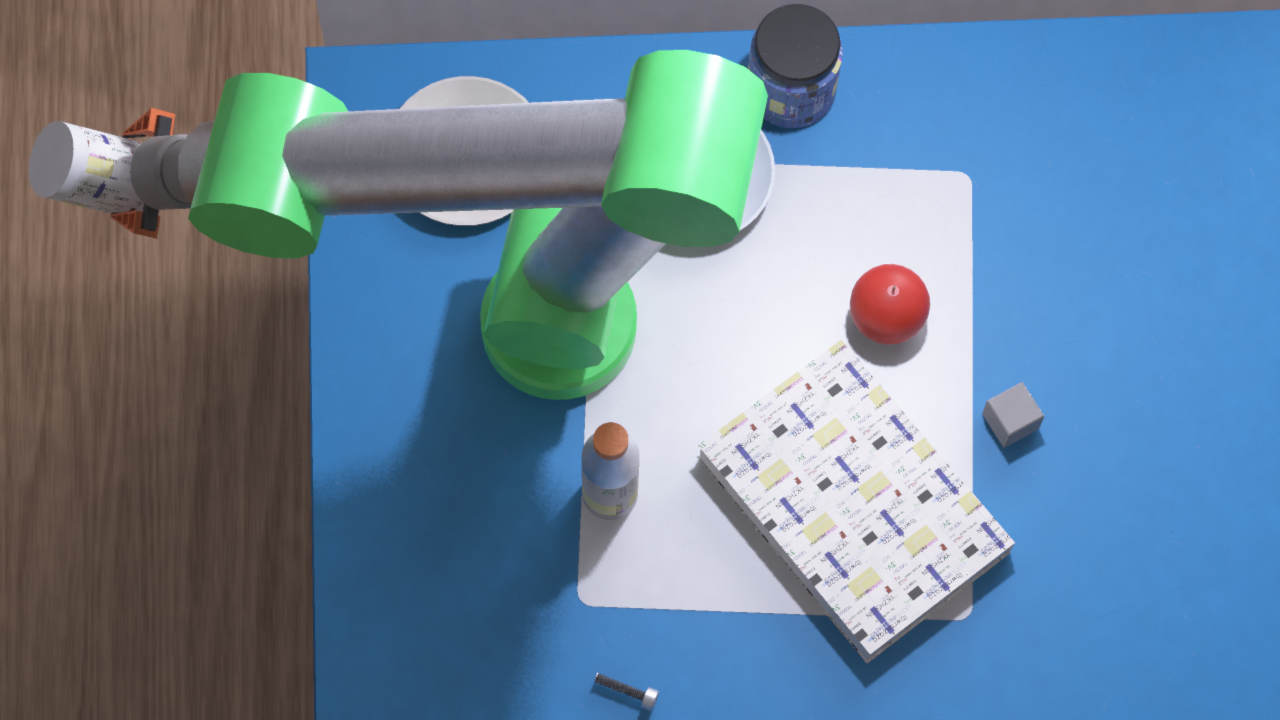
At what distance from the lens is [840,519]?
2689 mm

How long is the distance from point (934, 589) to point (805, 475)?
0.152m

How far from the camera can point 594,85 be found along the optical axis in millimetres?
2865

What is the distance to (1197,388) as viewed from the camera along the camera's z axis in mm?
2771

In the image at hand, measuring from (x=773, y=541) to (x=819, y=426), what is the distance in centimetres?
11.1

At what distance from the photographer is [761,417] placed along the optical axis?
2720mm

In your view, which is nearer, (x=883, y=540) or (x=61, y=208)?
(x=883, y=540)

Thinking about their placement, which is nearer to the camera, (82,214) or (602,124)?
(602,124)

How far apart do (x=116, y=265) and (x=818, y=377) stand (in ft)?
3.908

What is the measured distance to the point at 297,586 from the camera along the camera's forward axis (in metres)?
3.493

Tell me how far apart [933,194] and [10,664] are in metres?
1.269

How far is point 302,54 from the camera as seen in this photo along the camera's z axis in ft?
12.207

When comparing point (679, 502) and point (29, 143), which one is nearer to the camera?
point (679, 502)

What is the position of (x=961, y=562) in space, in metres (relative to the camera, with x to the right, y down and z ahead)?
(0.282, 0.177, 2.677)

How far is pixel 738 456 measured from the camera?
8.883 ft

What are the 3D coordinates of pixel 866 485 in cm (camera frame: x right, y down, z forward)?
(20.0, 11.1, 270.0)

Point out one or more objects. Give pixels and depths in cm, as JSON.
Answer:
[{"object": "book", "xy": [854, 500], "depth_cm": 269.5}]

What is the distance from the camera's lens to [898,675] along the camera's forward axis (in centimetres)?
267.7
